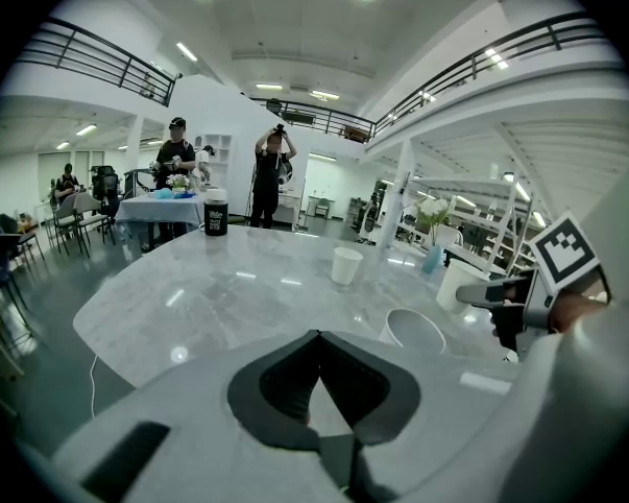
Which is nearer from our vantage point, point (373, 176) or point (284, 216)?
point (284, 216)

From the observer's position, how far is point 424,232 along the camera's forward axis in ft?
6.753

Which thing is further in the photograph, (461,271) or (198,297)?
(198,297)

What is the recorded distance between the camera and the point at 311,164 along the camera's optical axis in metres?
4.950

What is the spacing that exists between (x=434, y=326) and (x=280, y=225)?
3465 millimetres

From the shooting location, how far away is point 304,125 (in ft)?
13.797

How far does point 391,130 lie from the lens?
2.829m

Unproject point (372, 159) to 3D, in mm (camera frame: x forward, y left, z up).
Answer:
(4305, -1794, 2883)

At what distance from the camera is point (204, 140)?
2.624 meters

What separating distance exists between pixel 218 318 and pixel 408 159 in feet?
11.576

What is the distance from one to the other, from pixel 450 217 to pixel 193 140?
4.959 m

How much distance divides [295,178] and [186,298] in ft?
11.737

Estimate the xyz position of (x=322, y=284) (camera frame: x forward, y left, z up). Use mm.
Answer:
(365, -19, -78)

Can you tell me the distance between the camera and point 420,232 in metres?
2.114

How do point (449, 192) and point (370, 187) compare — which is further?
point (370, 187)

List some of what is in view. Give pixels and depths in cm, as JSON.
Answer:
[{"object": "white lid", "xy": [216, 194], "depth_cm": 47.1}]

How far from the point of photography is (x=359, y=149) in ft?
14.651

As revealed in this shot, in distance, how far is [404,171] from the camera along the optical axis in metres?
2.546
